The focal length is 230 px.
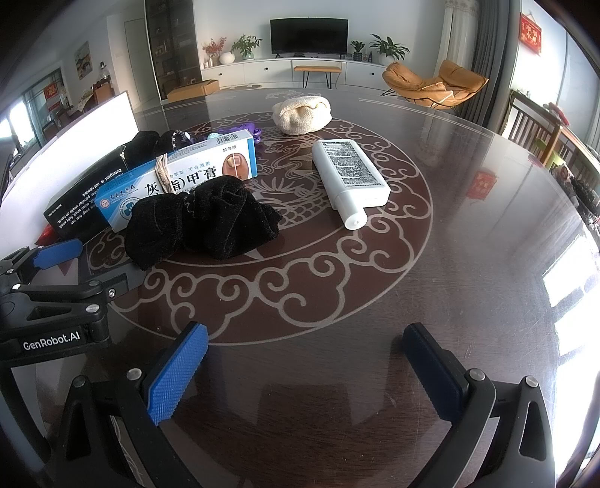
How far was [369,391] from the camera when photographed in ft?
0.289

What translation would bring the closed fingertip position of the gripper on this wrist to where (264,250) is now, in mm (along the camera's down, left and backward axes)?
(-40, 24, -5)

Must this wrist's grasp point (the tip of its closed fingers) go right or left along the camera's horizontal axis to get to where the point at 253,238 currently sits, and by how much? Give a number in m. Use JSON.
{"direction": "left", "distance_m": 0.029}

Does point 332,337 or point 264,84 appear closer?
point 332,337

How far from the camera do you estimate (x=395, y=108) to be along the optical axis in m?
0.321

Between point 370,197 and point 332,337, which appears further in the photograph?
point 370,197

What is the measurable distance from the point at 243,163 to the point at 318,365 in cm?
14.6

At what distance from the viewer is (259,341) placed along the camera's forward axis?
10.3cm

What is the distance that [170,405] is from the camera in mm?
57

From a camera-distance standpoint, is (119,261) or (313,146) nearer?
(119,261)

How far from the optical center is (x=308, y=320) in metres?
0.110

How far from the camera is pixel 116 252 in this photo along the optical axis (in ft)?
0.438

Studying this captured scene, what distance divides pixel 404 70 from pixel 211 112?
77.21 inches

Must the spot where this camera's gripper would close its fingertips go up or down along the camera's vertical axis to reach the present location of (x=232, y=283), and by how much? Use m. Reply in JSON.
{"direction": "up", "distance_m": 0.022}

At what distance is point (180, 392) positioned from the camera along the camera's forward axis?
0.067 metres

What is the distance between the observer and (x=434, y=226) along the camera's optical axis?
0.149m

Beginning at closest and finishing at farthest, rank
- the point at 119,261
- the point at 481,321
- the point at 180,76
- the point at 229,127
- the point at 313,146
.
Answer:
the point at 481,321 → the point at 119,261 → the point at 313,146 → the point at 229,127 → the point at 180,76

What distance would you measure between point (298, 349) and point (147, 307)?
0.091m

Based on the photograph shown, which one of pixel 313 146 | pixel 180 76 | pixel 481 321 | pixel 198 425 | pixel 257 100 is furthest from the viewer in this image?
pixel 180 76

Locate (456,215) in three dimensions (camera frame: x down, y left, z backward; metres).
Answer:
(-0.033, -0.126, -0.158)

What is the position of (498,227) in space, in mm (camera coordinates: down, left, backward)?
(-26, -176, -152)

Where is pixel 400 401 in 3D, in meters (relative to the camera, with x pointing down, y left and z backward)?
(0.067, -0.044, -0.084)

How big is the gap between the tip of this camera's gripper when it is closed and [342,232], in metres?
0.058

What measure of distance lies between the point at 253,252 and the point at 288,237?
0.077 ft

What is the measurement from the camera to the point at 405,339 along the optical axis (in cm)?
9.8

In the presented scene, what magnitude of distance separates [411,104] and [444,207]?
34.7 centimetres

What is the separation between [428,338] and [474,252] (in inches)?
3.81
